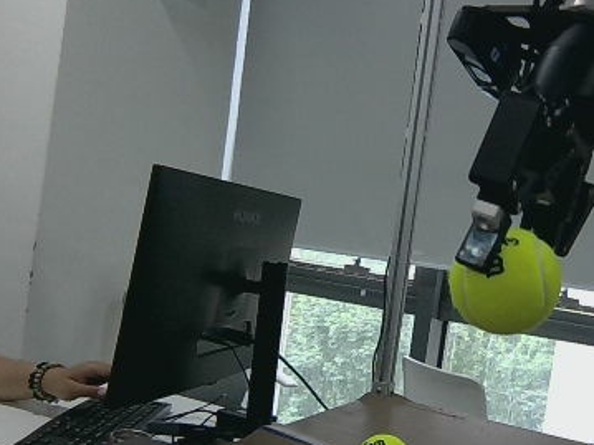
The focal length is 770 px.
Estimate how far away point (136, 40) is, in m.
2.346
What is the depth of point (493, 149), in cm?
42.0
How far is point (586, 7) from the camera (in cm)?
46.5
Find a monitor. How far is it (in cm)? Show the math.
Position in the image: (207, 287)
Endpoints: (191, 391), (224, 180)
Apparent size = sqrt((224 - 191)**2 + (391 - 180)**2) = 214 px
Actual size ~ 31.6 cm
Depth = focal length * actual size / apparent size = 770 * 31.6 / 214 = 113.7 cm
